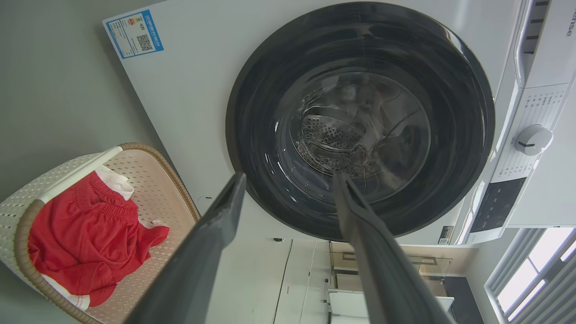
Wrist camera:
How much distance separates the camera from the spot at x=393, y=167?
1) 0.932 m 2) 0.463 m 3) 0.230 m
2
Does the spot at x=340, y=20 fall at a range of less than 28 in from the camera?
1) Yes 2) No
1
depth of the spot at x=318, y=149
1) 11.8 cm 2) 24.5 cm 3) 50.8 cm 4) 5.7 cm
3
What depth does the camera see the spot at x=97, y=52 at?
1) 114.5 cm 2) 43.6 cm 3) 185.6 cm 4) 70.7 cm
2
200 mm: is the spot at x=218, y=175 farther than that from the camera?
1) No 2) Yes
2
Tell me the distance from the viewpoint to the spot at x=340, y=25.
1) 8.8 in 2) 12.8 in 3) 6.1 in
2
